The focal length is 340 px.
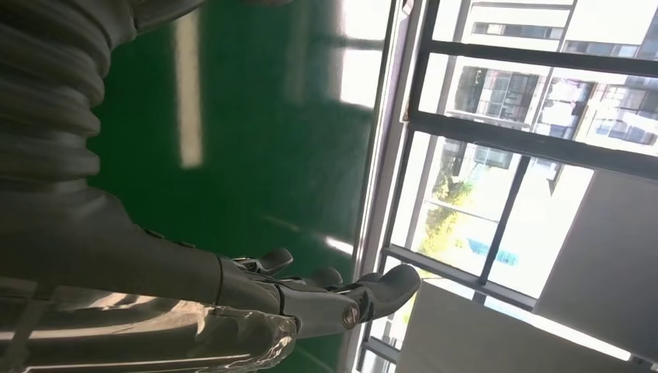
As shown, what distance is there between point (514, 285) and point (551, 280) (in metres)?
0.410

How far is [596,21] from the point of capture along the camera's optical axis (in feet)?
6.874

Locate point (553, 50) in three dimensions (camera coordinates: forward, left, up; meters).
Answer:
(2.234, -1.527, 0.949)

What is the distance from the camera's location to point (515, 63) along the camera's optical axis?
235.3 cm

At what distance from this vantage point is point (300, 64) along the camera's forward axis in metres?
0.517

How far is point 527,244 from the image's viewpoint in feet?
8.439

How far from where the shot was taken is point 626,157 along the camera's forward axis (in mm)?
2070

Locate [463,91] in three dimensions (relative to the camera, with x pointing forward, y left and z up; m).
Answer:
(2.566, -1.049, 0.766)

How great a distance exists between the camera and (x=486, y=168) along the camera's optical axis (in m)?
2.633

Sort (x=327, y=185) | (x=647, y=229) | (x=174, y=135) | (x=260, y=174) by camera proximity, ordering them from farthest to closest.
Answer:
(x=647, y=229), (x=327, y=185), (x=260, y=174), (x=174, y=135)

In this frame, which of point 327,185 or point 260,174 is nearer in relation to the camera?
point 260,174

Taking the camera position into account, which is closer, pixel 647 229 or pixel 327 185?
pixel 327 185

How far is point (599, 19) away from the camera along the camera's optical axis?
208.7 cm

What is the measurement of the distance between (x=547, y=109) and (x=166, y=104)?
2.632 m

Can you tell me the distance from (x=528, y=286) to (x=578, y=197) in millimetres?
787

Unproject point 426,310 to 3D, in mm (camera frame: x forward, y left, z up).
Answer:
(2492, -739, -895)

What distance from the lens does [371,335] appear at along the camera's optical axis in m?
3.568

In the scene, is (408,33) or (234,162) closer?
(234,162)

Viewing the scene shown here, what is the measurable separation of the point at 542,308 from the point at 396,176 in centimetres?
143.8

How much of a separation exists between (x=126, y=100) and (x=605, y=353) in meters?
2.744

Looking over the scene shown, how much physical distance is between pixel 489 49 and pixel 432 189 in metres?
1.156

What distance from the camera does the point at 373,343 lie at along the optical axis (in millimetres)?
3508

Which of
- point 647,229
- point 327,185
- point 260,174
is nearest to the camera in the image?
point 260,174
